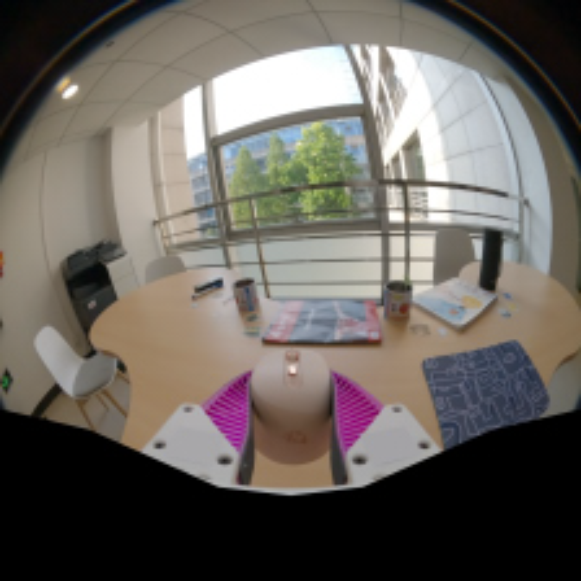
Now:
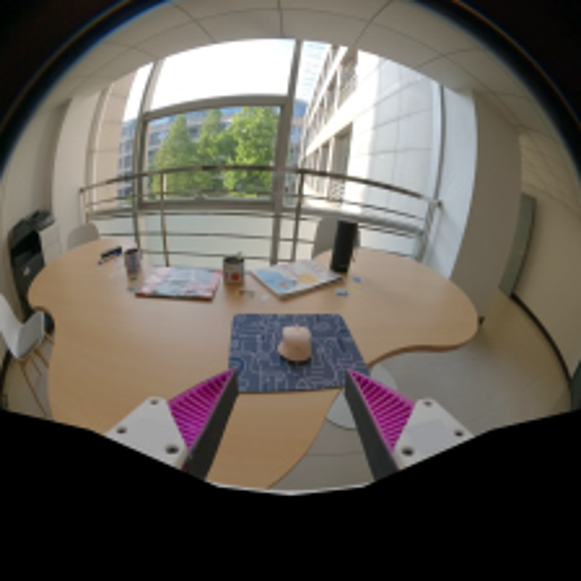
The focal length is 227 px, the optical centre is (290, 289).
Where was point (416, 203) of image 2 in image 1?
[505, 203]
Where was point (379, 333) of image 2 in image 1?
[545, 353]
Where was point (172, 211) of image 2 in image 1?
[267, 238]
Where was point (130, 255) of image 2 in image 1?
[243, 288]
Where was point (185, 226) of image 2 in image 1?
[284, 254]
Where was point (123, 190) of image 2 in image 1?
[204, 220]
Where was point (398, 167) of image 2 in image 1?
[480, 168]
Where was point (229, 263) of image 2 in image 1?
[395, 291]
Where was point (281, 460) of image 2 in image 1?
out of view
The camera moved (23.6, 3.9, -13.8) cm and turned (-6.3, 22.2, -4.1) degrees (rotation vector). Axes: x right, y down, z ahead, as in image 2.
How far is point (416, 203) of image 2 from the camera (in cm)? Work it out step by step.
In image 1: (505, 203)
Lens distortion: too large to triangulate
Depth by eye ≈ 191.5 cm
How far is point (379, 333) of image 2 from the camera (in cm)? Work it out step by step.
In image 1: (545, 353)
Lens distortion: too large to triangulate
Depth by eye ≈ 58.5 cm
